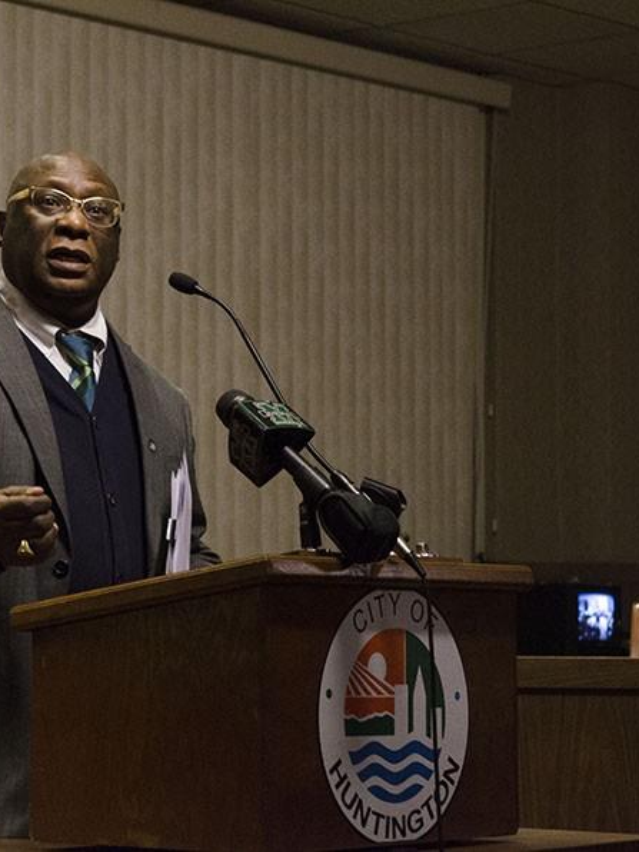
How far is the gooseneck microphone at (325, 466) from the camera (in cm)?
330.5
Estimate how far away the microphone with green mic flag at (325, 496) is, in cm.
333.5
